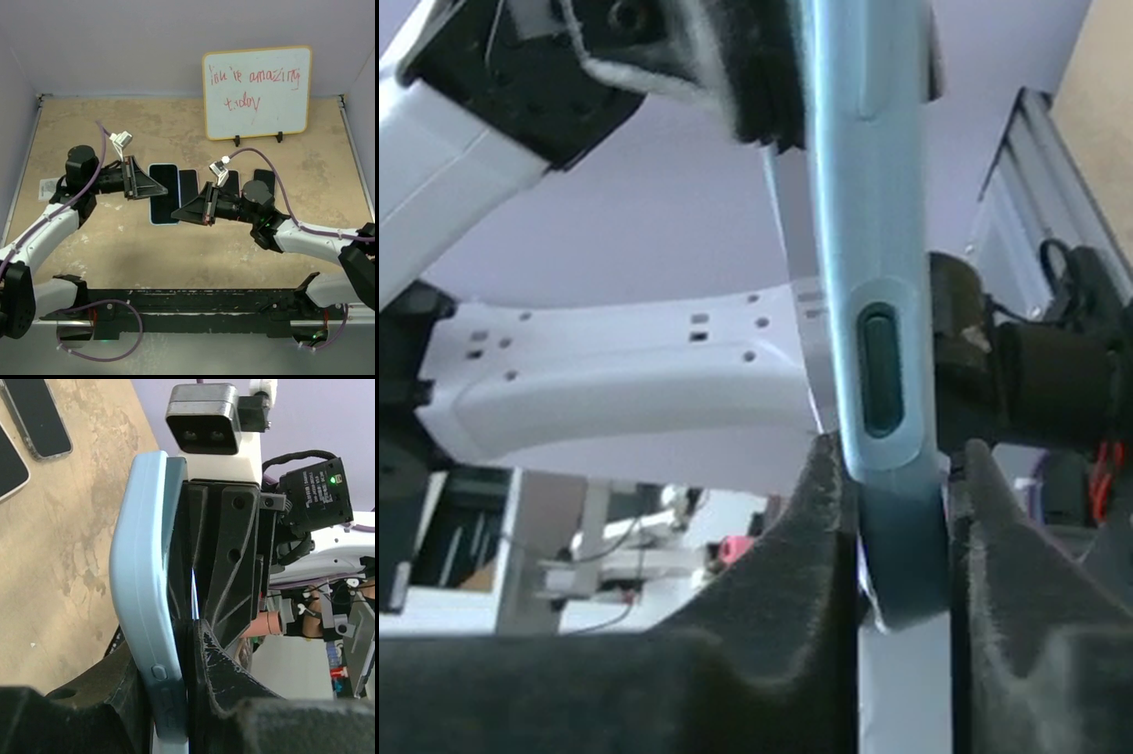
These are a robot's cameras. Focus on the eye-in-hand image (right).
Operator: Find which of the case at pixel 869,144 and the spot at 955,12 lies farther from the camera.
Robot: The spot at 955,12.
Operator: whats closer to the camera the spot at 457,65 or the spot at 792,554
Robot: The spot at 792,554 is closer.
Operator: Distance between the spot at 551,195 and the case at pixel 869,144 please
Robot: Just about 26.8 inches.
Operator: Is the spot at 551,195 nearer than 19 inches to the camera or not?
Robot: No
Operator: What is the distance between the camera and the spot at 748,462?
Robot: Close to 41.1 inches.
